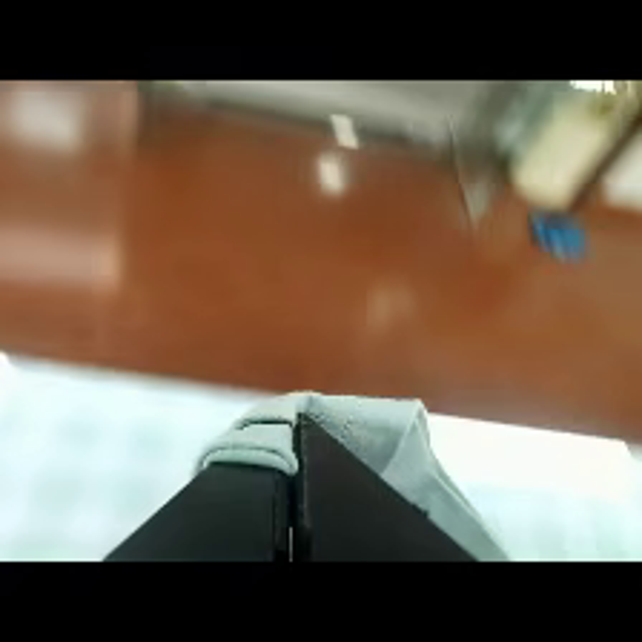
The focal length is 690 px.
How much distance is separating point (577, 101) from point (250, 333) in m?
0.922

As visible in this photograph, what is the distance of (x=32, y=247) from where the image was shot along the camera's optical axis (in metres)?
0.965

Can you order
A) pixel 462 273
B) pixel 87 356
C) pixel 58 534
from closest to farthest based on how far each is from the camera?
1. pixel 58 534
2. pixel 87 356
3. pixel 462 273

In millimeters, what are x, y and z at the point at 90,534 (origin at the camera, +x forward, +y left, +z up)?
(680, 206, -200)

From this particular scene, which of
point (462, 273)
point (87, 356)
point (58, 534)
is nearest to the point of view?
point (58, 534)

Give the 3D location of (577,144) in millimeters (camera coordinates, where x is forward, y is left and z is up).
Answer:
(1465, -593, 399)

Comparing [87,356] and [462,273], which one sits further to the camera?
[462,273]

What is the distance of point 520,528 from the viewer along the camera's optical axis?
781mm

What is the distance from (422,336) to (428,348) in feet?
0.080

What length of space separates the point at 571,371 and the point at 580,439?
14.8 cm

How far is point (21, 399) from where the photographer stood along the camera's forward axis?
0.765m

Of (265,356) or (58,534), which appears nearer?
(58,534)

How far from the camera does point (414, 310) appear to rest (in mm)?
1046

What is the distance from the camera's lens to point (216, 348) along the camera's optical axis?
0.911m

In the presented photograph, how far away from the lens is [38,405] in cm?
76.5

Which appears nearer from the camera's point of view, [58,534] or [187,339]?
[58,534]

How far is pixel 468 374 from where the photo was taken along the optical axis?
37.97 inches

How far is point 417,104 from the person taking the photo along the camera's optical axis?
148.0 cm

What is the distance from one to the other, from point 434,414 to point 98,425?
16.46 inches

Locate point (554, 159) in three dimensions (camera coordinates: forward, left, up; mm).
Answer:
(1491, -554, 376)

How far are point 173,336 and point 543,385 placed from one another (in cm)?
52.6

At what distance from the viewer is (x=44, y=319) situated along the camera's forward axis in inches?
34.67

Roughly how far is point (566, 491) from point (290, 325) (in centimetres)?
41.6
